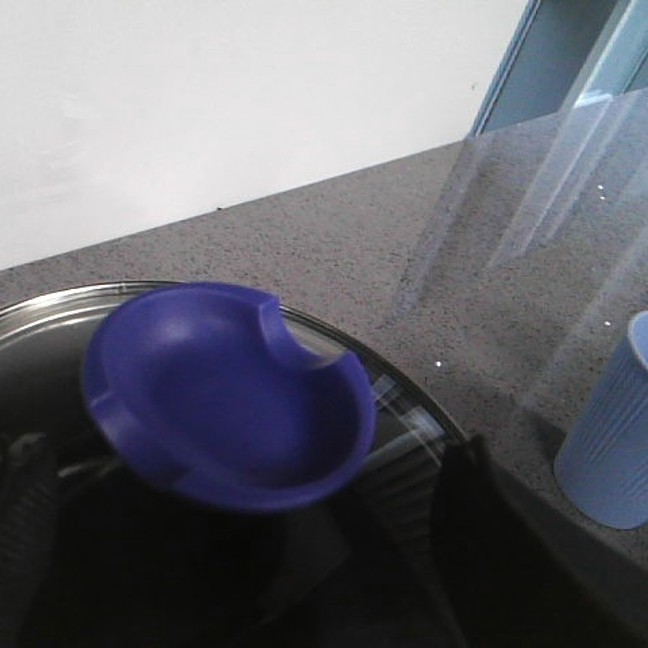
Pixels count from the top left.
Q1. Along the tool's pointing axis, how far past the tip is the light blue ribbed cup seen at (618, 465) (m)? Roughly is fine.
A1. 0.19 m

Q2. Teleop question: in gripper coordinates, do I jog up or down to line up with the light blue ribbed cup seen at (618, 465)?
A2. Down

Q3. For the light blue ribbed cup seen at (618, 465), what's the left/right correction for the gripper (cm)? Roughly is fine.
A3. Right 19 cm

